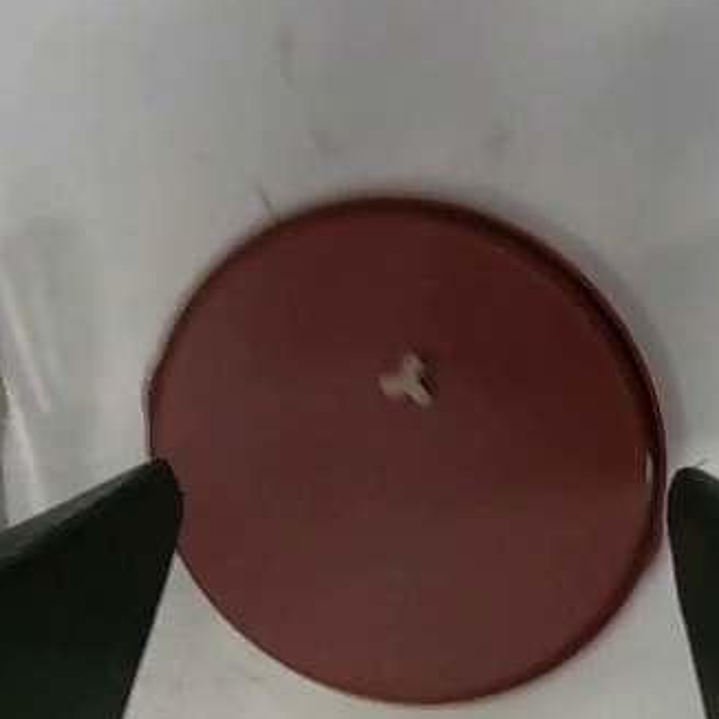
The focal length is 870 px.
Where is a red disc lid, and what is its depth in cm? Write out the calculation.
Pixel: (404, 411)
Edges: (343, 202), (477, 696)
Size in the image = √((477 − 343)² + (696 − 202)²) = 512 px
Physical size ≈ 13.8 cm
Distance from the camera = focal length × physical size / size in the image = 870 × 13.8 / 512 = 23.4 cm
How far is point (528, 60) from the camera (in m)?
0.208
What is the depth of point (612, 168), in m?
0.210
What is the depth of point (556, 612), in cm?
22.8
